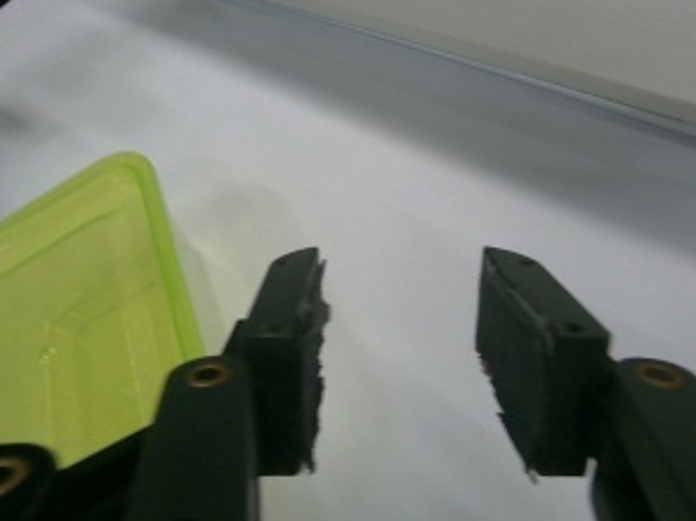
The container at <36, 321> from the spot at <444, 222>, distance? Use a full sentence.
The direct distance between the container at <36, 321> and the spot at <444, 222> works out to 7.8 in.
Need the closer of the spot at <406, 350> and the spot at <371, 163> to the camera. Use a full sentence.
The spot at <406, 350> and the spot at <371, 163> differ in depth, and the closer of them is the spot at <406, 350>.
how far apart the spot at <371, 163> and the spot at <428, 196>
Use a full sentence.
The 3D distance between the spot at <371, 163> and the spot at <428, 196> comes to 1.3 in.
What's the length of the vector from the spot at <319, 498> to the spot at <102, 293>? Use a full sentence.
The distance of the spot at <319, 498> from the spot at <102, 293> is about 5.7 in.
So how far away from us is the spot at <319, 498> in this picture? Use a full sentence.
The distance between the lens and the spot at <319, 498> is 6.6 in.
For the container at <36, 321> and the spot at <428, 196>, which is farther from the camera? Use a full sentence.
Between the spot at <428, 196> and the container at <36, 321>, the one that lies farther from the camera is the container at <36, 321>.
